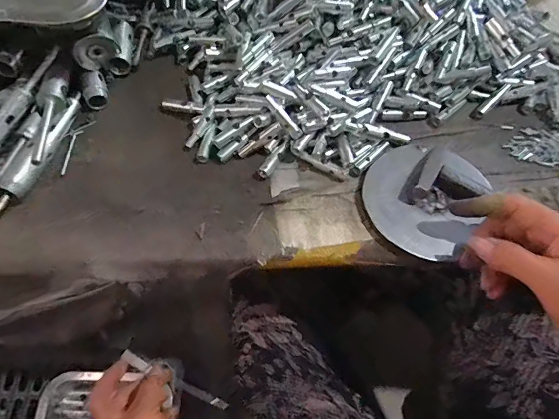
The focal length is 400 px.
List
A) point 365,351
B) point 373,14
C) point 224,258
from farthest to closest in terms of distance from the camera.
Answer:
point 365,351 → point 373,14 → point 224,258

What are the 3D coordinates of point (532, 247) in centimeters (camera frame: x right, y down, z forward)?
(20.3, 3.1, 31.9)

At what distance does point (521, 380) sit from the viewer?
1.499 ft

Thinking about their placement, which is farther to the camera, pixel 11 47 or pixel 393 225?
pixel 11 47

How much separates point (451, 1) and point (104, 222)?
43.6 centimetres

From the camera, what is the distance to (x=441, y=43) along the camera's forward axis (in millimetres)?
451

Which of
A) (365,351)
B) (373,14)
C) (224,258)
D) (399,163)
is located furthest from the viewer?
(365,351)

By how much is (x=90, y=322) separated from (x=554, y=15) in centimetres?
97.3

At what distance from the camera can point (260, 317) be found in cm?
47.3

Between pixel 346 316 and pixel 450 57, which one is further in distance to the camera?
pixel 346 316

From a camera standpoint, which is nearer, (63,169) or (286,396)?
(63,169)

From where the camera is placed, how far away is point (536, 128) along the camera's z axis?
17.77 inches

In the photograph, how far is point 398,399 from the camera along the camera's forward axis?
862 mm

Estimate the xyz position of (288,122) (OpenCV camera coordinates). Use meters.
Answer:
(0.009, -0.086, 0.393)

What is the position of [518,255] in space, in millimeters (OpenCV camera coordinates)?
(186, 36, 309)

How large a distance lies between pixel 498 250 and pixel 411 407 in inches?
26.47

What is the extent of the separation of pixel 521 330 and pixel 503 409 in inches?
3.67

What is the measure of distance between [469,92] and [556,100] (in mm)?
101

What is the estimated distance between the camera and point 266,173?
0.39 meters

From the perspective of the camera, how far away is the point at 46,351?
2.001ft

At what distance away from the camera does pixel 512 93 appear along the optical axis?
1.521 feet

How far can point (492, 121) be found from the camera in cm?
45.0

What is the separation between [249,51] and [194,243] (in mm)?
207
